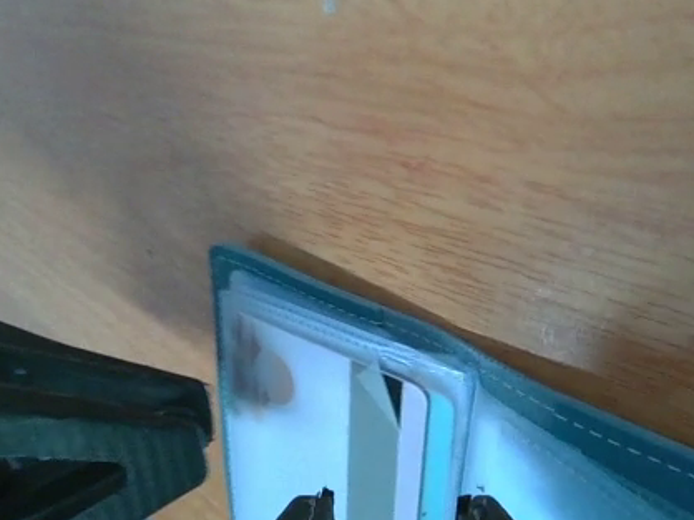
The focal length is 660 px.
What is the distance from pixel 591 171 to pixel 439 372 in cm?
4.4

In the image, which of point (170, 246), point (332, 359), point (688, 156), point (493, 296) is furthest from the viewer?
point (170, 246)

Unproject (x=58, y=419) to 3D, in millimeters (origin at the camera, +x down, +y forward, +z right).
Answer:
(30, 125, -54)

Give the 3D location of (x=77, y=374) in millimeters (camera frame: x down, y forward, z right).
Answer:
(25, 143, -58)

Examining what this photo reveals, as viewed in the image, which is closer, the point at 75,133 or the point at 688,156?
the point at 688,156

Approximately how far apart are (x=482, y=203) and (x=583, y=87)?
26 mm

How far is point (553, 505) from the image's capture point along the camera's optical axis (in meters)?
0.105

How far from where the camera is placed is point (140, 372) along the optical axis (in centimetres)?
14.7

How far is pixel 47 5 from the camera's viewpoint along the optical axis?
0.224 m

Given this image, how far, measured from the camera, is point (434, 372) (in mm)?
117

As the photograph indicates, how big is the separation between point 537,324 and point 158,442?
0.259 ft

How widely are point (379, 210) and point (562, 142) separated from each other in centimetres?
4.2

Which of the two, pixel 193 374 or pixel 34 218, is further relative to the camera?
pixel 34 218

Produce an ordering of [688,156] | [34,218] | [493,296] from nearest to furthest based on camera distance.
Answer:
[688,156]
[493,296]
[34,218]

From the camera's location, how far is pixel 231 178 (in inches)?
6.55

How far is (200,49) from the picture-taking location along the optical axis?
163 millimetres

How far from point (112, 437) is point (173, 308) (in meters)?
0.082

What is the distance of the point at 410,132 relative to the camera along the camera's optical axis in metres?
0.119

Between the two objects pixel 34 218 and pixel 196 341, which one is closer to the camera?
pixel 196 341

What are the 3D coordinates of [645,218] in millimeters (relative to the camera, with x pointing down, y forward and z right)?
(-6, 90, 42)

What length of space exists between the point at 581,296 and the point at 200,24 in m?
0.112

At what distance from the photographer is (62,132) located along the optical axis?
0.240 m

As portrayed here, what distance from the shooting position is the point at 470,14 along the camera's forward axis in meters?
0.104
